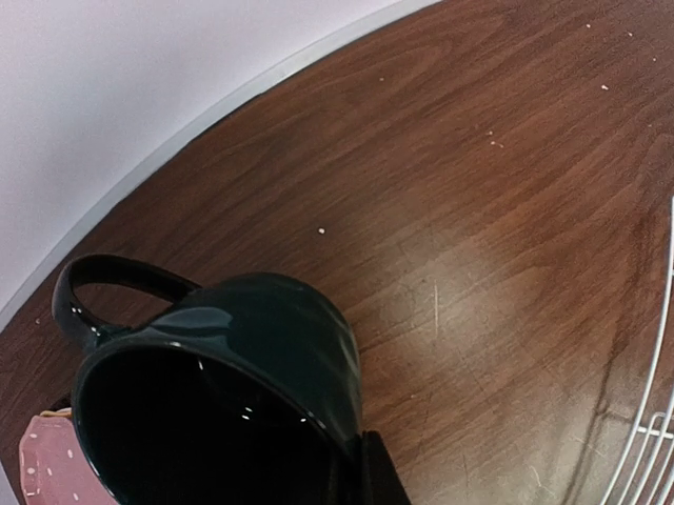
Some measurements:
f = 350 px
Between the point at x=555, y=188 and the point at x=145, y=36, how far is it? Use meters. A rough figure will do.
0.32 m
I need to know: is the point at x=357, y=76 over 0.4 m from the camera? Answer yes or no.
no
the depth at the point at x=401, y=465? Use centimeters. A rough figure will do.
20 cm
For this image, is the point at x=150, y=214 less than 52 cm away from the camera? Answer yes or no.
yes
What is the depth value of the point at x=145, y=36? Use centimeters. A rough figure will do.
19 cm
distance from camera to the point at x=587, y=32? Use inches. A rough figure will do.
10 in
